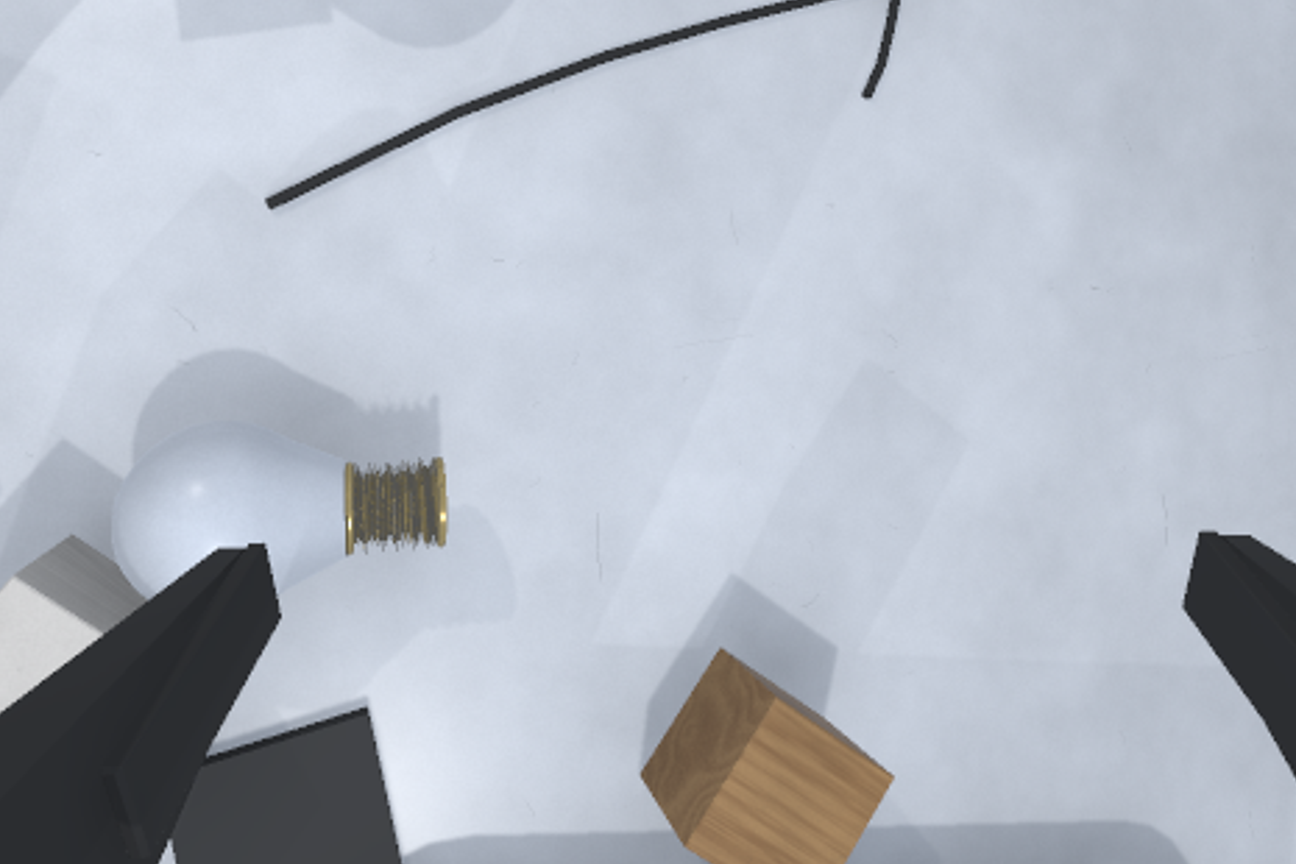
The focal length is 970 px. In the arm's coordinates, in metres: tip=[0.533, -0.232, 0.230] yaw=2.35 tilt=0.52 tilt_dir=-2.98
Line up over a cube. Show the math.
Cube: pixel (765, 787)
Spot straight below the gripper: (488, 414)
Gap right in the image ≈ 0.071 m
Gap up in the image ≈ -0.105 m
Image right, in the arm's axes = (cos(yaw), sin(yaw)) = (cos(2.35), sin(2.35)) = (-0.703, 0.711)
Image up, in the arm's axes = (-sin(yaw), cos(yaw)) = (-0.711, -0.703)
Move = gap right × image right + gap up × image up = 0.071 × (-0.703, 0.711) + (-0.105) × (-0.711, -0.703) = (0.025, 0.124) m
Goal = tip + move = (0.533, -0.232) + (0.025, 0.124) = (0.558, -0.108) m
Distance to move = √(0.025² + 0.124²) = 0.126 m
Lined up to begin with (within 0.02 m)? 0.126 ≥ 0.02, so no
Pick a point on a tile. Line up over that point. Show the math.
Tile: pixel (285, 840)
Spot straight below the gripper: (488, 414)
Gap right in the image ≈ -0.059 m
Gap up in the image ≈ -0.118 m
Image right, in the arm's axes = (cos(yaw), sin(yaw)) = (cos(2.35), sin(2.35)) = (-0.703, 0.711)
Image up, in the arm's axes = (-sin(yaw), cos(yaw)) = (-0.711, -0.703)
Move = gap right × image right + gap up × image up = -0.059 × (-0.703, 0.711) + (-0.118) × (-0.711, -0.703) = (0.125, 0.041) m
Goal = tip + move = (0.533, -0.232) + (0.125, 0.041) = (0.658, -0.191) m
Distance to move = √(0.125² + 0.041²) = 0.132 m
Lined up to begin with (within 0.02 m)? 0.132 ≥ 0.02, so no
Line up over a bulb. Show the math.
Bulb: pixel (263, 503)
Spot straight below the gripper: (488, 414)
Gap right in the image ≈ -0.061 m
Gap up in the image ≈ -0.016 m
Image right, in the arm's axes = (cos(yaw), sin(yaw)) = (cos(2.35), sin(2.35)) = (-0.703, 0.711)
Image up, in the arm's axes = (-sin(yaw), cos(yaw)) = (-0.711, -0.703)
Move = gap right × image right + gap up × image up = -0.061 × (-0.703, 0.711) + (-0.016) × (-0.711, -0.703) = (0.054, -0.032) m
Goal = tip + move = (0.533, -0.232) + (0.054, -0.032) = (0.587, -0.264) m
Distance to move = √(0.054² + (-0.032)²) = 0.063 m
Lined up to begin with (within 0.02 m)? 0.063 ≥ 0.02, so no
